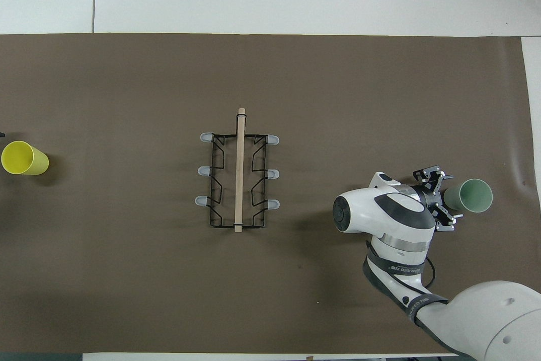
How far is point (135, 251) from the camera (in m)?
0.839
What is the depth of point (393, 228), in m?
0.599
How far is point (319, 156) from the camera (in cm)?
86.9
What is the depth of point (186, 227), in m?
0.843
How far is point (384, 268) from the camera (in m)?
0.625
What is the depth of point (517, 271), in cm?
83.9
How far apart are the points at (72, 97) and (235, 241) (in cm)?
55.3
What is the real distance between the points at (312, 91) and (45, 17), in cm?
73.2
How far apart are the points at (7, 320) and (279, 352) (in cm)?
64.5
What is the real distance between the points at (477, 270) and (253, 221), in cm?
55.7
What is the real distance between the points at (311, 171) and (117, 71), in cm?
56.0
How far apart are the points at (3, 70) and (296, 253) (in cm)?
87.8
